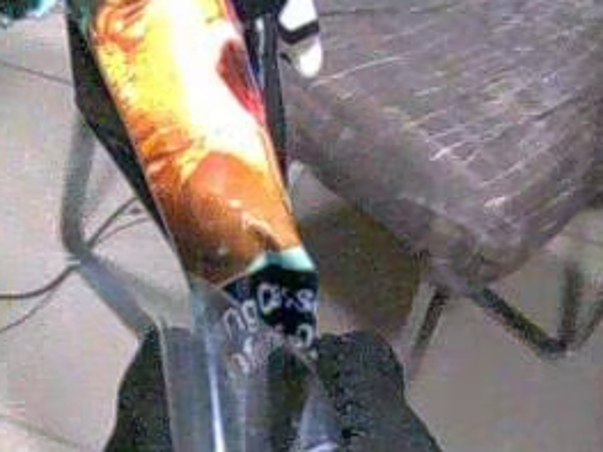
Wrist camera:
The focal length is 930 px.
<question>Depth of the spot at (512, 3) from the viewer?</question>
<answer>762 mm</answer>
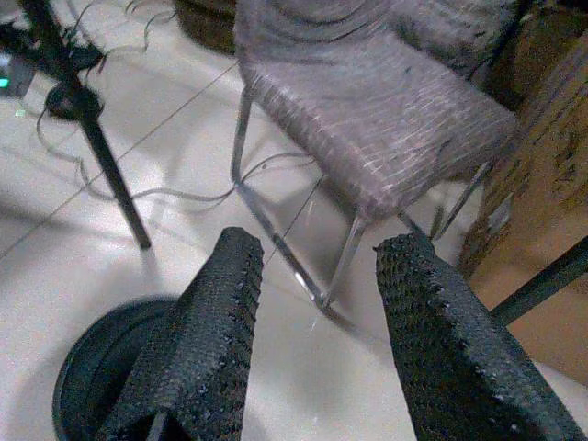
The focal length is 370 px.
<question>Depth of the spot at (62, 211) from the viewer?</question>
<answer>939 mm</answer>
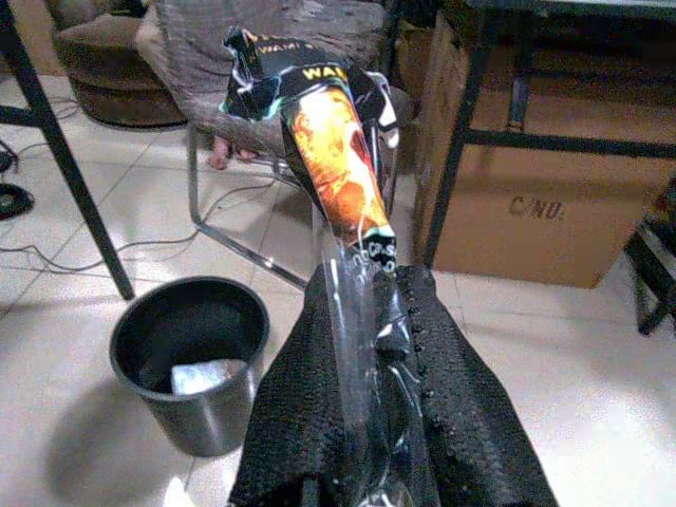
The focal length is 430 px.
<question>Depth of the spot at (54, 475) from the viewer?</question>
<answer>758 mm</answer>
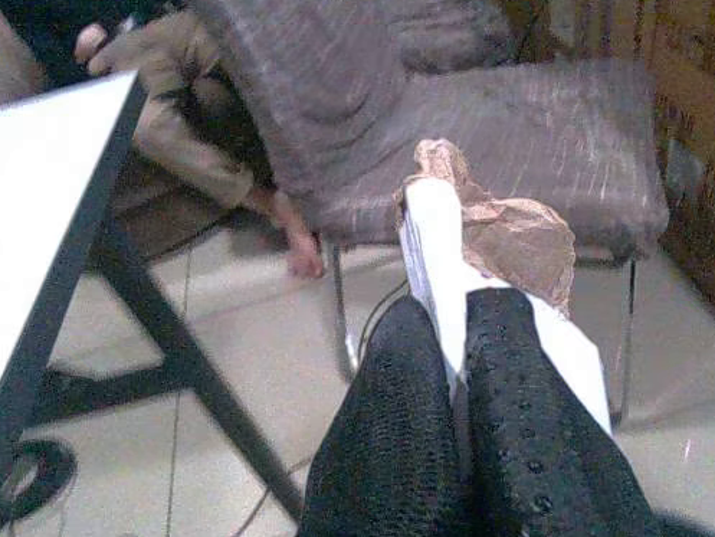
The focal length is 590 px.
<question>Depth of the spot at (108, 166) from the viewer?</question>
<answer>363 mm</answer>
